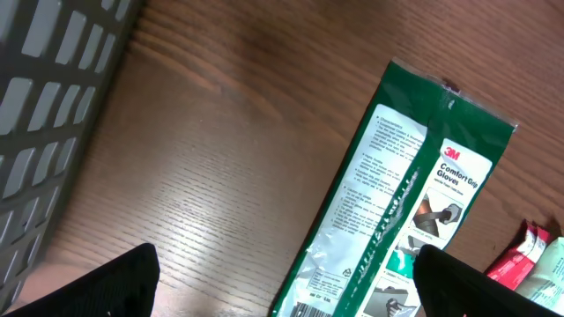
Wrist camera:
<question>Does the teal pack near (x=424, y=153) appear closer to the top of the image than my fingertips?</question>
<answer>yes</answer>
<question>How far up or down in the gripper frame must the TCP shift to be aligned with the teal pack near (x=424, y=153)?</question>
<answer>1.4 in down</answer>
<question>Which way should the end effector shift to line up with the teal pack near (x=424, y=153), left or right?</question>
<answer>right</answer>
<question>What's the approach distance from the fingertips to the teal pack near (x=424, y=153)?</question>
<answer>6.4 in</answer>
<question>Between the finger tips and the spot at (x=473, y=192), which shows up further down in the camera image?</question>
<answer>the finger tips</answer>
